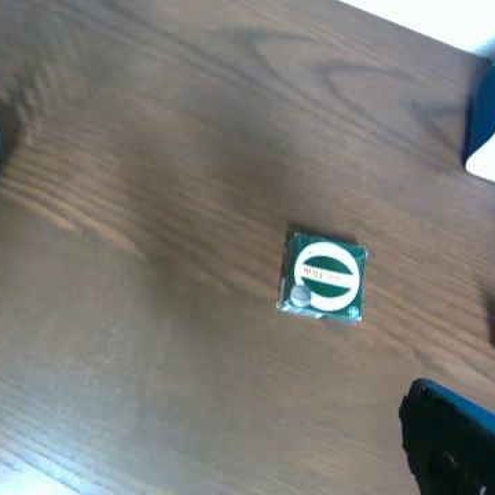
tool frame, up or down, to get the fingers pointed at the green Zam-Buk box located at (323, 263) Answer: down
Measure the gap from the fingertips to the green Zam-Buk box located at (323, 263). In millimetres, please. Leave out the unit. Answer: 296
